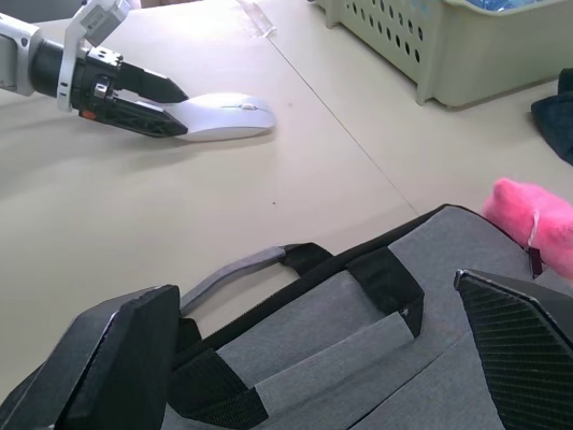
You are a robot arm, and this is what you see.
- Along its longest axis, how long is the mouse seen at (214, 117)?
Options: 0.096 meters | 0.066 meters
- 0.096 meters
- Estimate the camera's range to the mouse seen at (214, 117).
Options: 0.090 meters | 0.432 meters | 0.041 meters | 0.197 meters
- 0.432 meters
